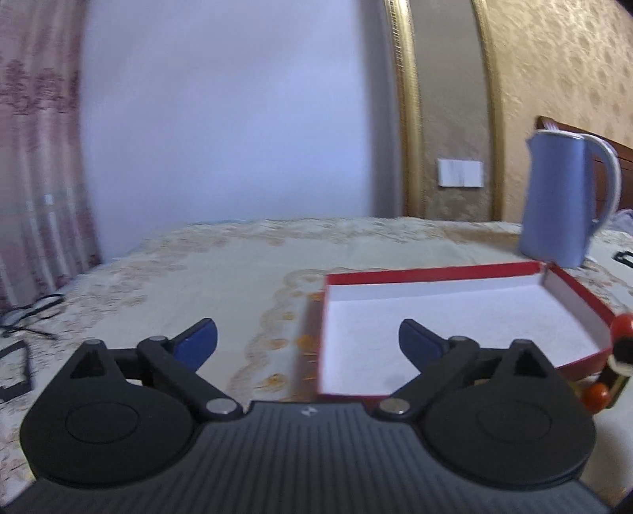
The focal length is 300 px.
The vector from the box seen at (435, 273) to pixel (498, 458) has a length of 326 millimeters.
The actual distance between pixel (546, 199) and pixel (548, 314) is close to 236 millimeters.
The box seen at (435, 273) is at a depth of 340 millimeters.
Along the camera's viewing axis, pixel (370, 315) is 316 millimeters out.
The distance from the camera to pixel (399, 27) is 728 millimeters.
From pixel (370, 315) to pixel (399, 27) it is 929 millimeters.
Of the pair pixel (190, 161) and pixel (546, 199), the one farther out is pixel (190, 161).
